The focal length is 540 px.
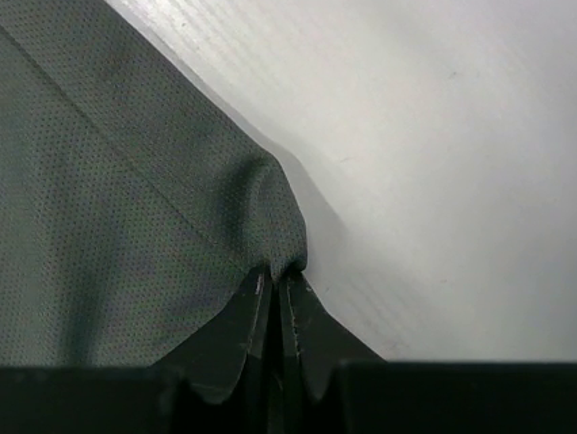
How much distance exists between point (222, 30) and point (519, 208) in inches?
3.87

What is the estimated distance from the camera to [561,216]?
15.8cm

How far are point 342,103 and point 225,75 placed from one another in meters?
0.033

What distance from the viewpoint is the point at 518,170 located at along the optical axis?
155 mm

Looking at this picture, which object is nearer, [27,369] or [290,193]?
[27,369]

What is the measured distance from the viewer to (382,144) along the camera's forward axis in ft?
0.493

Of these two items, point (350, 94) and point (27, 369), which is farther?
point (350, 94)

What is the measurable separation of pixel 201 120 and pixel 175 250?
0.119 ft

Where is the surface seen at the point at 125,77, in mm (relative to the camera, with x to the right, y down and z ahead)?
(-44, -37, 141)

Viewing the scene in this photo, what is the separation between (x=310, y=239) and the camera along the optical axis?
0.495ft

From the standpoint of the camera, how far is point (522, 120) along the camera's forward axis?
15.4 cm

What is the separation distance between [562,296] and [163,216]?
0.392 ft

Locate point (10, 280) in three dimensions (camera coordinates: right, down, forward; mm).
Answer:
(-77, 17, 146)

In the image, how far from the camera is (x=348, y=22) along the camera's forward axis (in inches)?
5.73

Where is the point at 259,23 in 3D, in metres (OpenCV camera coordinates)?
(-0.008, -0.052, 0.143)

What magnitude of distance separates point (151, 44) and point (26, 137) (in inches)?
1.66

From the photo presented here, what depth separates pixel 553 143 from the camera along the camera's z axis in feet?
0.510

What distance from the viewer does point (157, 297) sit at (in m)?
0.148

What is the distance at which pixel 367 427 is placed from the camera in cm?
3.1

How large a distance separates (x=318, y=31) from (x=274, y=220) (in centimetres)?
5.3

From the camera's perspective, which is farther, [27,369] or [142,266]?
[142,266]
